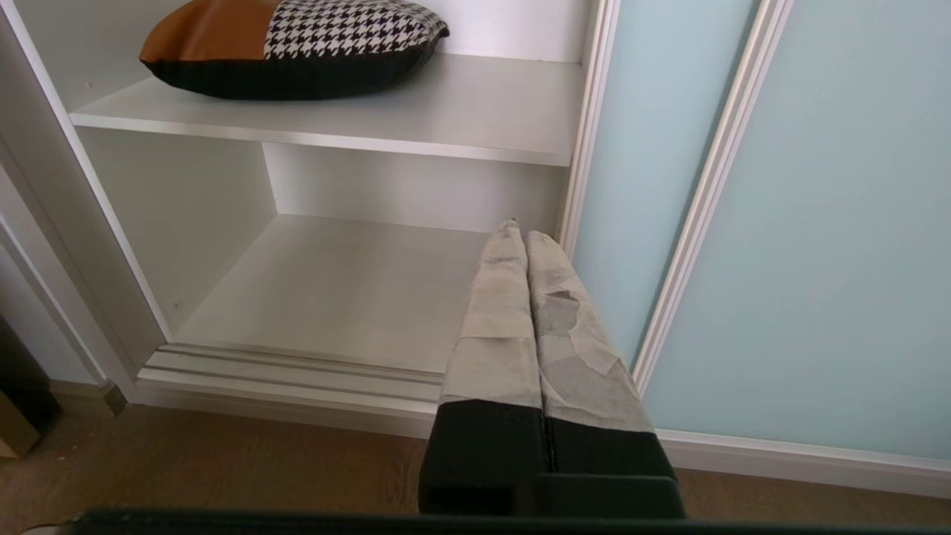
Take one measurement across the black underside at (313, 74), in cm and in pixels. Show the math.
Actual size ≈ 38.2 cm
Edges: (170, 85), (421, 66)
Size in the image = sqrt((421 - 170)^2 + (85 - 66)^2) = 252 px
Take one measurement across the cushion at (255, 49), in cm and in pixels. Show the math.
Actual size ≈ 41.4 cm
Edges: (143, 49), (434, 49)
Size in the image = 434 - 143 = 291 px
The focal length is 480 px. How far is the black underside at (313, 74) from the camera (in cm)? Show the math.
Distance from the camera = focal length * actual size / size in the image = 480 * 38.2 / 252 = 72.8 cm
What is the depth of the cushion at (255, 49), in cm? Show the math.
Distance from the camera = focal length * actual size / size in the image = 480 * 41.4 / 291 = 68.3 cm
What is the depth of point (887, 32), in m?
0.469
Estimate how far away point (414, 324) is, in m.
1.056
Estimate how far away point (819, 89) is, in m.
0.509
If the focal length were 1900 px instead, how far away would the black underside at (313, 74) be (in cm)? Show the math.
Distance from the camera = focal length * actual size / size in the image = 1900 * 38.2 / 252 = 288.0 cm
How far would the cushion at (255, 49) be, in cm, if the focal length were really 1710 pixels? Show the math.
Distance from the camera = focal length * actual size / size in the image = 1710 * 41.4 / 291 = 243.3 cm
